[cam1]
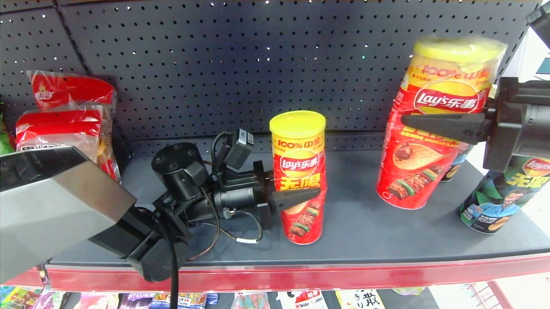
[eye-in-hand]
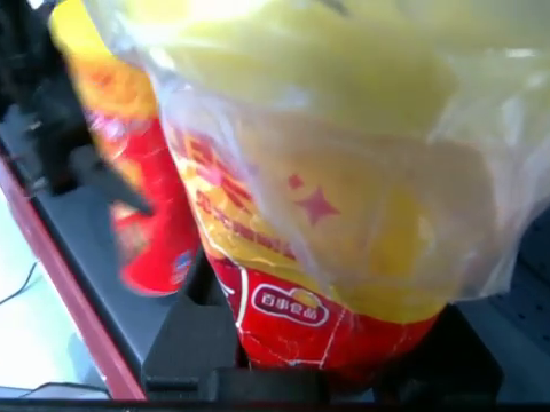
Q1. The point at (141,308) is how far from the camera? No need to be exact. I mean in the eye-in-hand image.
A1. 14 in

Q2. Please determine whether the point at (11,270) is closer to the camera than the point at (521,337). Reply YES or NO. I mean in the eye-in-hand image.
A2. NO

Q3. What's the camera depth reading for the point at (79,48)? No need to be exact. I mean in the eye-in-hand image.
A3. 7 in

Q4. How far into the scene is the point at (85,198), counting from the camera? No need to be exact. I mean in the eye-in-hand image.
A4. 16 in

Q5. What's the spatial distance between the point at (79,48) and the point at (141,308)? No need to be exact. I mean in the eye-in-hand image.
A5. 10 in

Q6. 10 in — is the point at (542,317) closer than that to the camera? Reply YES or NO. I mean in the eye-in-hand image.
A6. NO

